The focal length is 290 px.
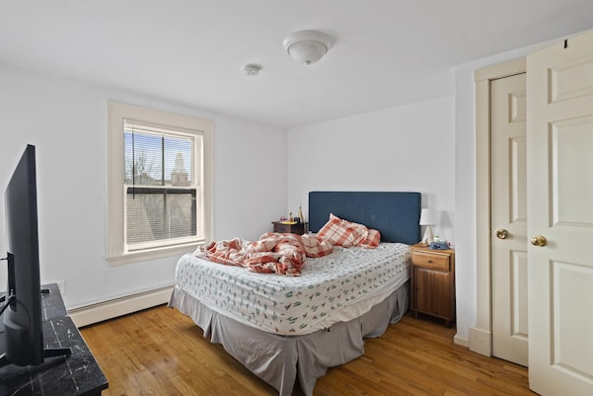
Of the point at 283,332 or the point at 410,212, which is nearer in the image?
the point at 283,332

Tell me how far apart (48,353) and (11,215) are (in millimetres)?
508

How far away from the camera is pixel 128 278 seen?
332cm

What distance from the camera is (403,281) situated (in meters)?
3.10

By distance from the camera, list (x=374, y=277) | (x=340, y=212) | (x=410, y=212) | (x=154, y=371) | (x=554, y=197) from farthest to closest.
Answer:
(x=340, y=212) > (x=410, y=212) > (x=374, y=277) > (x=154, y=371) > (x=554, y=197)

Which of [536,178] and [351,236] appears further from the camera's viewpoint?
[351,236]

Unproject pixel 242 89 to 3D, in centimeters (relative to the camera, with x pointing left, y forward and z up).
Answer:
(60, 316, 121)

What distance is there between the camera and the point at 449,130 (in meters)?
3.34

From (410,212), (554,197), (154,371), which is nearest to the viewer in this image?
(554,197)

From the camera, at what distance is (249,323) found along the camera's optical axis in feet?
6.91

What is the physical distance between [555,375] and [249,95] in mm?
3564

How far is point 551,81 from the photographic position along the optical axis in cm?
183

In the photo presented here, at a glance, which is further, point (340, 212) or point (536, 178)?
point (340, 212)

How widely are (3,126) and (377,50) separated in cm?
332

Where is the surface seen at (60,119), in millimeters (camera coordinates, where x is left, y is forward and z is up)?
(2338, 2847, 774)

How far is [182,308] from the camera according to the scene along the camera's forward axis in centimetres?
292

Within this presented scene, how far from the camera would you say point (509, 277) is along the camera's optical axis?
2265 millimetres

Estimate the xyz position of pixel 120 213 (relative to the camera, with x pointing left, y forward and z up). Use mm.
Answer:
(1978, 3244, -176)

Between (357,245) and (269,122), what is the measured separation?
247cm

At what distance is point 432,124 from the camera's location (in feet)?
11.4

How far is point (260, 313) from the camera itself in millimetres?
2016

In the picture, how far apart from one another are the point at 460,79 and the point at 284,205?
338 centimetres

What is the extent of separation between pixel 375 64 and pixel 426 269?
214 centimetres
